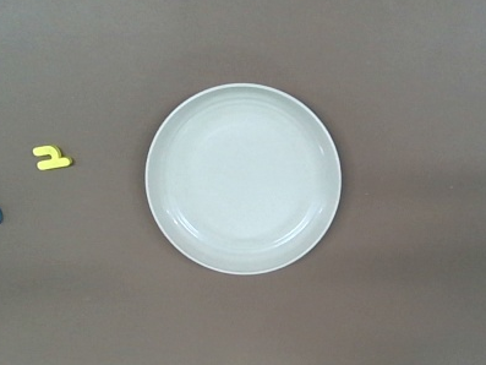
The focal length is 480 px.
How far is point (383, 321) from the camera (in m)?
0.565
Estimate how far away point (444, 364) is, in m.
0.588
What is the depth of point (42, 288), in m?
0.539
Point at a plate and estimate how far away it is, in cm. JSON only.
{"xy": [245, 174], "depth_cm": 49.8}
